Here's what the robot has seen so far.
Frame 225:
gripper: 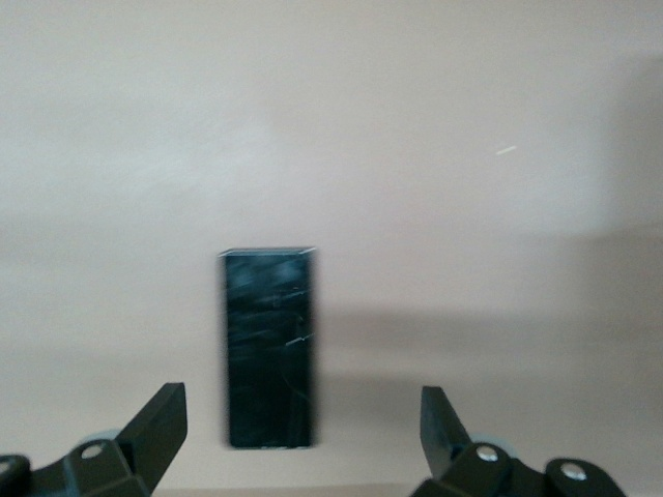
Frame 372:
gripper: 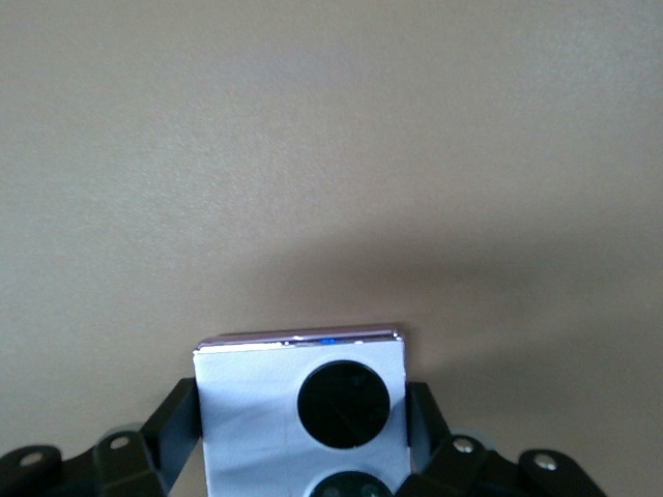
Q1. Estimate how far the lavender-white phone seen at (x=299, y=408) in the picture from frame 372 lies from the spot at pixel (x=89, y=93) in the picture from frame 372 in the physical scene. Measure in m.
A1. The spot at pixel (x=89, y=93) in the picture from frame 372 and the lavender-white phone seen at (x=299, y=408) in the picture from frame 372 sit about 0.144 m from each other.

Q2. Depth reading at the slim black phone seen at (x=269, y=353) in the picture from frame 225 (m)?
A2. The range from the camera to the slim black phone seen at (x=269, y=353) in the picture from frame 225 is 0.323 m.

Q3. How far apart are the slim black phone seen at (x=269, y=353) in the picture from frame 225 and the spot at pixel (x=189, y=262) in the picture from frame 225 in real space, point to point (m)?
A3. The Euclidean distance from the slim black phone seen at (x=269, y=353) in the picture from frame 225 to the spot at pixel (x=189, y=262) in the picture from frame 225 measures 0.098 m.

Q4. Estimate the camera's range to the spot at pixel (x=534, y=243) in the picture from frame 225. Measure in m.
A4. From the lens, the spot at pixel (x=534, y=243) in the picture from frame 225 is about 0.329 m away.

